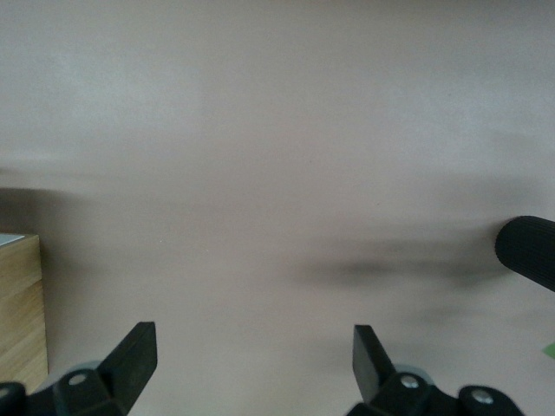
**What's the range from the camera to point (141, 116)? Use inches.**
Approximately 19.3 in.

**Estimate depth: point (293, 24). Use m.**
Approximately 0.470 m.

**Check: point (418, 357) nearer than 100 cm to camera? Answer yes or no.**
Yes.

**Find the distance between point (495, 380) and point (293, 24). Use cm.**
Approximately 68.8 cm.

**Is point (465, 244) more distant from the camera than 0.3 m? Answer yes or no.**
Yes.

